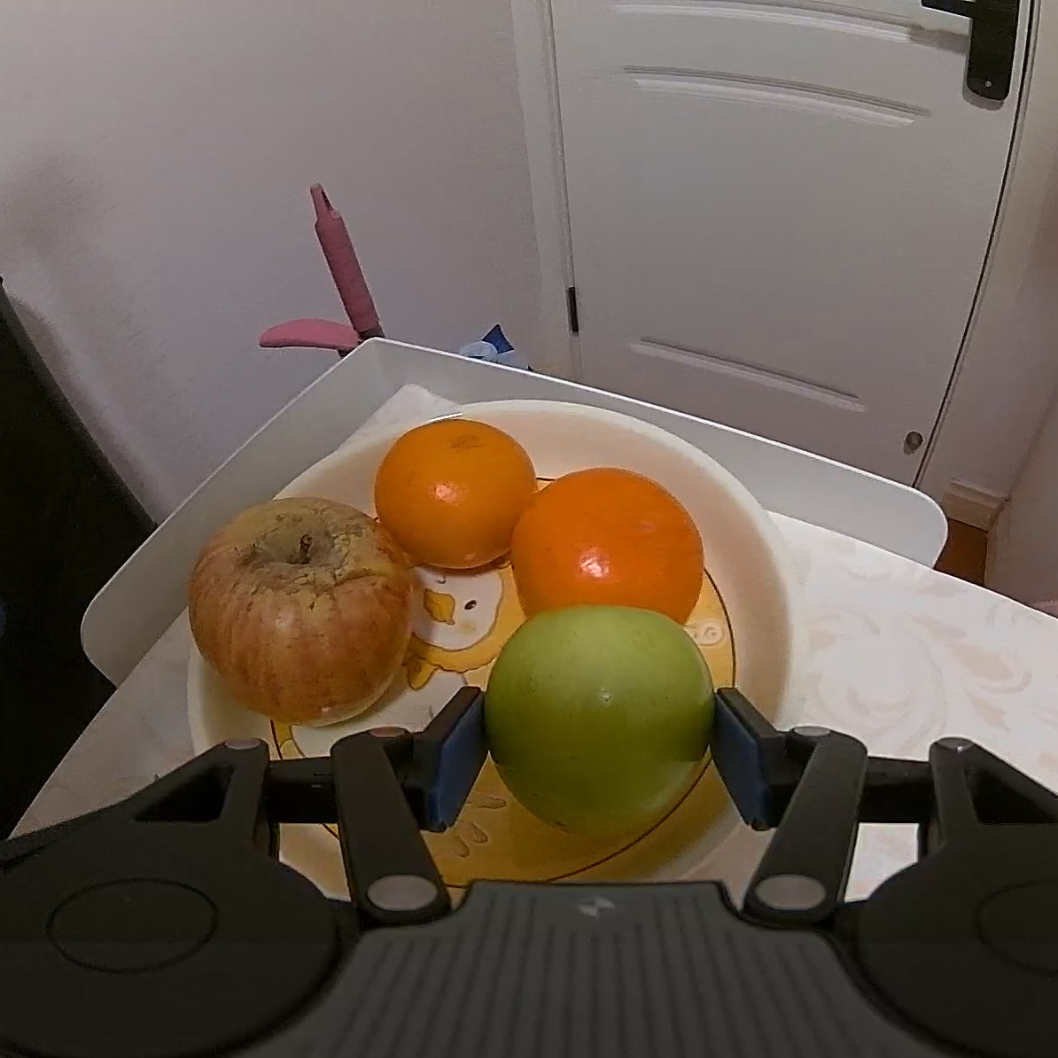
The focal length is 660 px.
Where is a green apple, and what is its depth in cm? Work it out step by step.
Position in the image: (596, 694)
Edges: (485, 711), (710, 728)
Apparent size = √((710 − 485)² + (728 − 711)²) = 226 px
Physical size ≈ 4.4 cm
Depth = focal length × physical size / apparent size = 660 × 4.4 / 226 = 12.8 cm
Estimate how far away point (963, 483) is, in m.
1.169
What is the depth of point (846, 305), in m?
1.030
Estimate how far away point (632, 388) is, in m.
1.416
